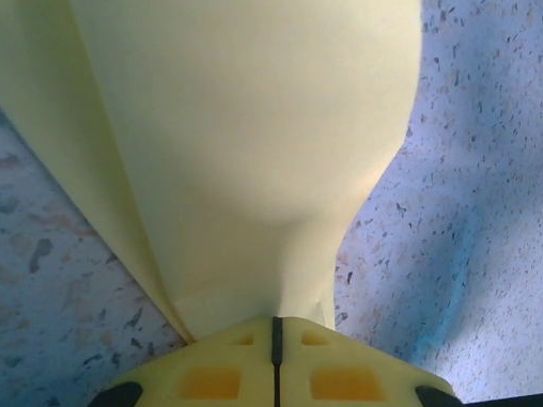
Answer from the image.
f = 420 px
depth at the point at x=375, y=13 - 9 cm
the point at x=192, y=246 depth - 7 cm
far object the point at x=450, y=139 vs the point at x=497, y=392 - the point at x=497, y=392
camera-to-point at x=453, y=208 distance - 15 cm
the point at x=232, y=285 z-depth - 8 cm
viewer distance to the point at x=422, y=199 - 13 cm
